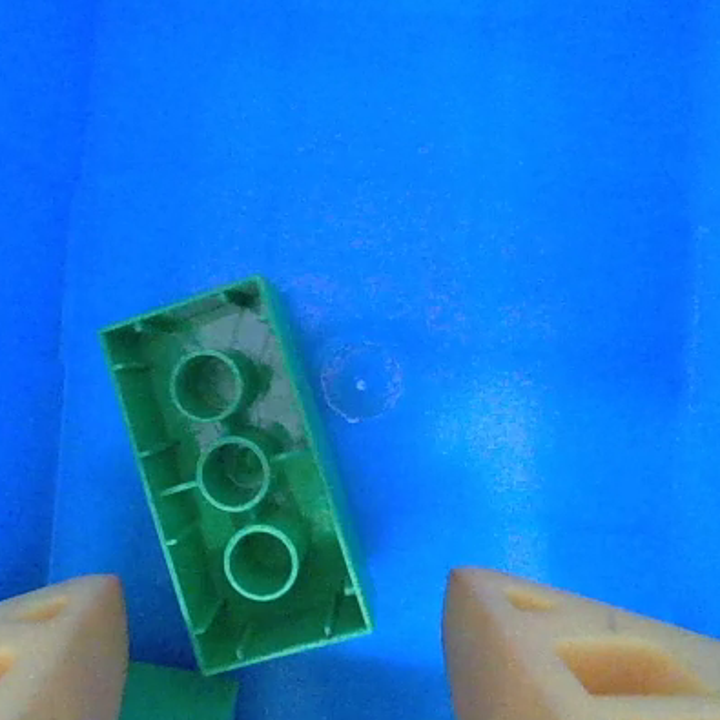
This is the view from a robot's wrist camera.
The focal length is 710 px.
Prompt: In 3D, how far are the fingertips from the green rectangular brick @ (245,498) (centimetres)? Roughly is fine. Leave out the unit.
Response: 4

